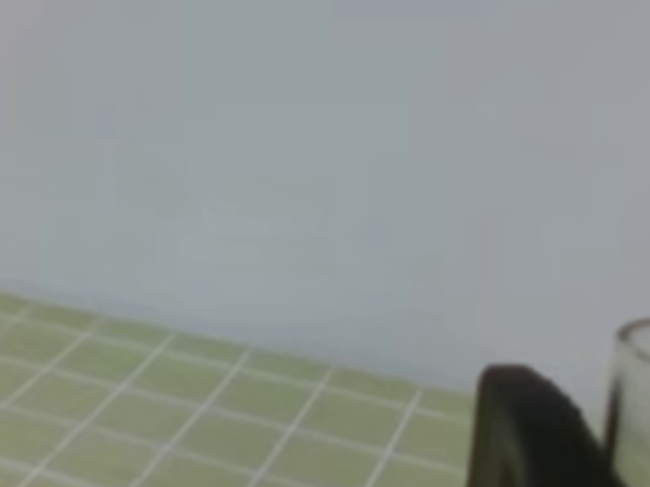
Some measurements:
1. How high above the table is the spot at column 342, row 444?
Its height is 0 mm.
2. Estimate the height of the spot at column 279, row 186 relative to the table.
It's 96 mm up.
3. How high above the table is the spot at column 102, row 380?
It's 0 mm up.
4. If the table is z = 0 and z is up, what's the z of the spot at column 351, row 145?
It's 123 mm up.
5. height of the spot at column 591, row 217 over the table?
It's 102 mm up.
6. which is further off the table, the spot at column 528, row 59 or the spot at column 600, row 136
The spot at column 528, row 59 is higher.
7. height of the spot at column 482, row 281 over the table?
Its height is 60 mm.
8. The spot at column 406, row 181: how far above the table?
It's 107 mm up.
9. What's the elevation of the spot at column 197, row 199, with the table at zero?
Its height is 81 mm.
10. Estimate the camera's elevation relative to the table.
It's 306 mm up.
